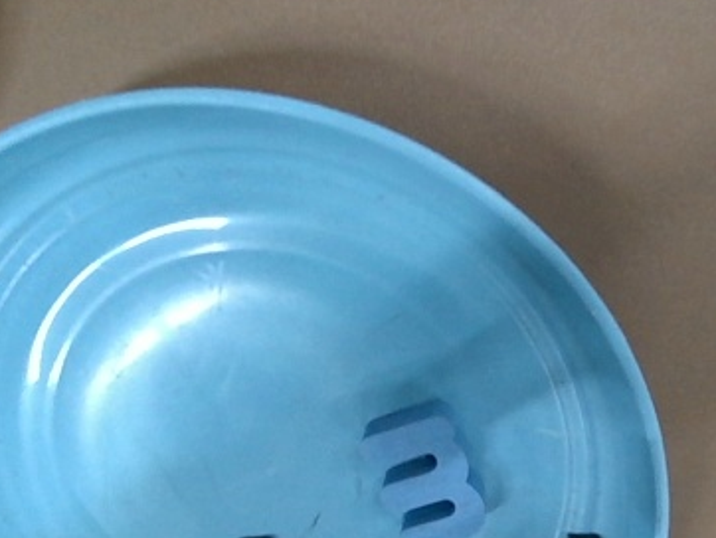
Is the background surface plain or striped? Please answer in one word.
Plain
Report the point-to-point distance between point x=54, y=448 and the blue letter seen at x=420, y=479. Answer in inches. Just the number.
3.9
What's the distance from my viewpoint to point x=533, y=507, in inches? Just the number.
7.5
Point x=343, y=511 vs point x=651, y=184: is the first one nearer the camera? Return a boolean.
False
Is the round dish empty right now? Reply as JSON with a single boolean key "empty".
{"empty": false}
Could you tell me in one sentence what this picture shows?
A small blue-purple piece shaped like a letter m lies in a shiny, round blue dish on a brown surface.
